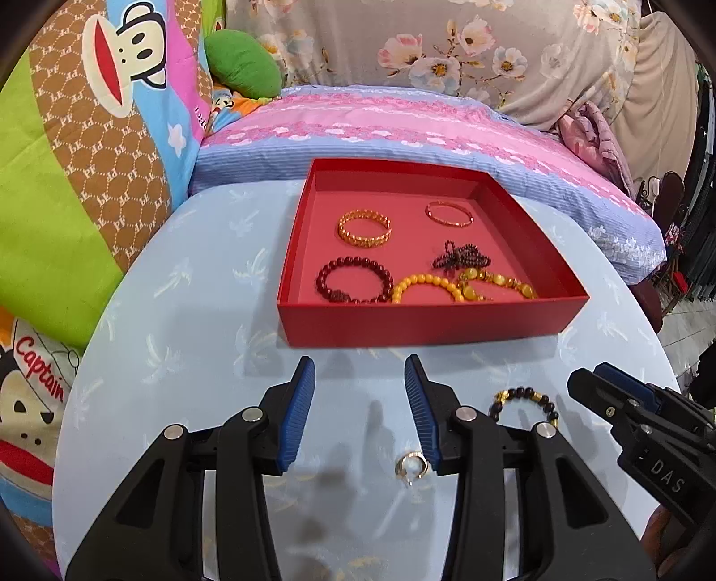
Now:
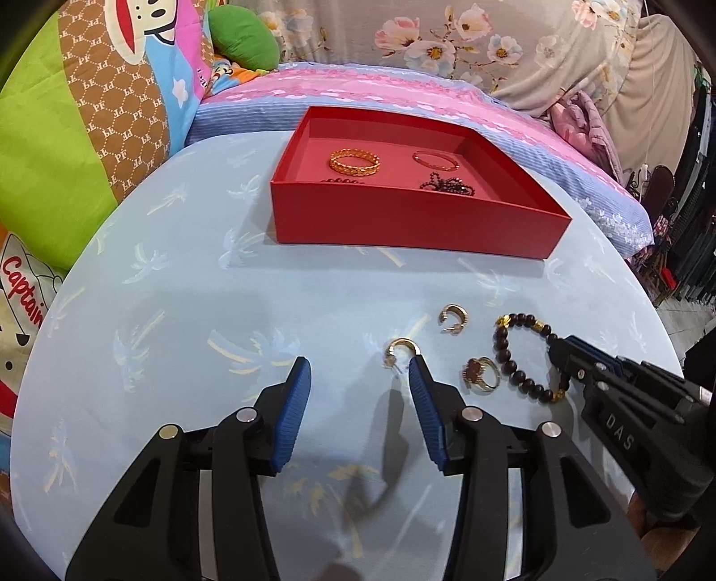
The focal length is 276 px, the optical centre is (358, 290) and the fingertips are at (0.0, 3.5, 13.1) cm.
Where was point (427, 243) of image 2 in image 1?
[440, 341]
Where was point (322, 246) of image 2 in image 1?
[335, 350]
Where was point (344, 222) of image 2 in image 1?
[355, 333]
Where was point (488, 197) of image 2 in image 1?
[505, 266]
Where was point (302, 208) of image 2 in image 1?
[311, 323]
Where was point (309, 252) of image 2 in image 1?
[322, 358]
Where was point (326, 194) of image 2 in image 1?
[335, 313]
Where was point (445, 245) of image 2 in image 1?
[458, 340]
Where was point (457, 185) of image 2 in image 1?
[472, 255]
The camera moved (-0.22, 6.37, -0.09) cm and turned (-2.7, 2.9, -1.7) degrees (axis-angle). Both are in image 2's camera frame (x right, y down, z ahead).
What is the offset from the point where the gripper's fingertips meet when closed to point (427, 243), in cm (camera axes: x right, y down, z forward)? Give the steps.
Match in image 1: (440, 341)
Lens distortion: small
Without the rotation = (440, 341) rotated by (2.7, -2.9, 1.7) degrees = (423, 329)
Parallax in y = 329 - 243 = 86 px
Pixels from centre = 329 - 290 = 39 px
Depth = (focal length * move down - pixels from centre * move ahead) / parallax = (276 * 6.37 - 39 * (-0.09)) / 86 = (1758.12 - (-3.51)) / 86 = 1761.63 / 86 = 20.5 cm
Right of the camera: about 5.3 cm
Down from the camera: about -3.6 cm
Offset = (right, down, depth) - fingertips = (5.3, -3.6, 20.5) - (0.0, 3.5, 13.1) = (5.3, -7.1, 7.4) cm
If I closed now, would that point be between the fingertips? no
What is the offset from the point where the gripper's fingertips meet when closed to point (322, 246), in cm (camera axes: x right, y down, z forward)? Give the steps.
Match in image 1: (335, 350)
Lens distortion: small
Without the rotation = (335, 350) rotated by (2.7, -2.9, 1.7) degrees = (320, 336)
Parallax in y = 336 - 246 = 90 px
Pixels from centre = 336 - 290 = 46 px
Depth = (focal length * move down - pixels from centre * move ahead) / parallax = (276 * 6.37 - 46 * (-0.09)) / 90 = (1758.12 - (-4.14)) / 90 = 1762.26 / 90 = 19.6 cm
Right of the camera = (x - centre x) * depth / focal length = (322 - 358) * 19.6 / 276 = -2.6 cm
Down from the camera = (y - centre y) * depth / focal length = (246 - 290) * 19.6 / 276 = -3.1 cm
Offset = (right, down, depth) - fingertips = (-2.6, -3.1, 19.6) - (0.0, 3.5, 13.1) = (-2.6, -6.6, 6.5) cm
If I closed now, would that point be between the fingertips? no
